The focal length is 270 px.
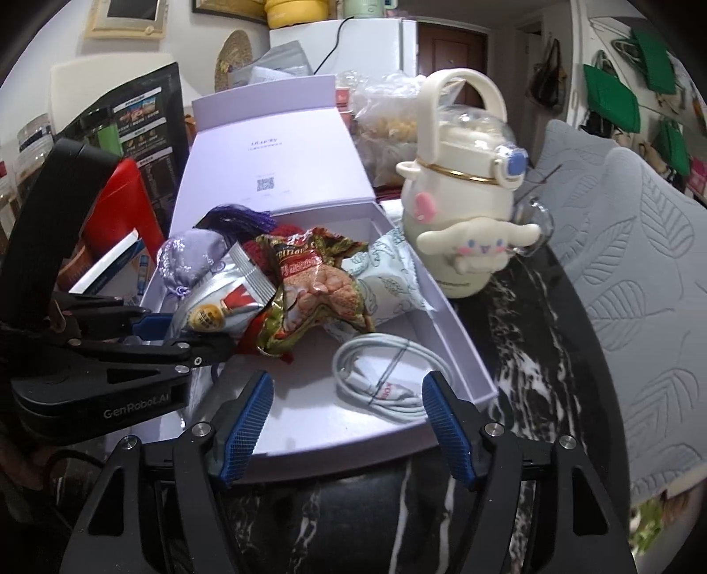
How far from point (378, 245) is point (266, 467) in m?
0.159

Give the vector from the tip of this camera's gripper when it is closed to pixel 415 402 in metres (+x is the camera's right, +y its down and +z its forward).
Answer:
(0.044, 0.031, 0.041)

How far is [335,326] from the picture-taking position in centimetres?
18.7

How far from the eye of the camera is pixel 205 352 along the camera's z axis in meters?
0.137

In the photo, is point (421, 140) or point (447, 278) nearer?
point (421, 140)

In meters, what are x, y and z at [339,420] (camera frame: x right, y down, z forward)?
(-0.005, 0.077, 0.165)

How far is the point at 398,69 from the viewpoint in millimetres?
650

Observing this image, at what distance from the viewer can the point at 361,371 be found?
0.624 feet

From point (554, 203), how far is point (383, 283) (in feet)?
2.252

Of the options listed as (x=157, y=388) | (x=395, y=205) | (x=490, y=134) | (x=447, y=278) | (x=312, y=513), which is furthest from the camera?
(x=395, y=205)

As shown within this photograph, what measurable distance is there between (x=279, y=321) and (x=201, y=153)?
300 millimetres

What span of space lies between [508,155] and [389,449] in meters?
0.195

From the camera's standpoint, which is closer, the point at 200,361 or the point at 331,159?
the point at 200,361

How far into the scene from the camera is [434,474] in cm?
13.8

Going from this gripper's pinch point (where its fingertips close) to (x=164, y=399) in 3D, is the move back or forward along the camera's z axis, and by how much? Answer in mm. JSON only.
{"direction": "back", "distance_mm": 44}

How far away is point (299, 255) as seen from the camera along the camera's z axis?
0.156 meters

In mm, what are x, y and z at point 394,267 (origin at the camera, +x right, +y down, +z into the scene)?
(31, -23, 179)

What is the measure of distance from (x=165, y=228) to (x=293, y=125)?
0.240 meters

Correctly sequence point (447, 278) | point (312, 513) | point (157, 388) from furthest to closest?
point (447, 278) > point (312, 513) > point (157, 388)

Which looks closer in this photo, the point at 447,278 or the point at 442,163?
the point at 442,163

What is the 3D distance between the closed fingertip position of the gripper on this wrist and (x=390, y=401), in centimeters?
5.8

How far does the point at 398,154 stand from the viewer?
37.4 centimetres

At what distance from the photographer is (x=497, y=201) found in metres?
0.164

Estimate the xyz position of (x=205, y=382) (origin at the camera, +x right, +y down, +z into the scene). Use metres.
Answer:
(-0.096, 0.054, 0.159)

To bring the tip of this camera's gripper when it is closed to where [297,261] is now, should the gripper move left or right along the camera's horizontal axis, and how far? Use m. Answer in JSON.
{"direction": "left", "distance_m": 0.030}

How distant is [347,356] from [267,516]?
0.408ft

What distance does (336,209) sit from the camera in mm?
262
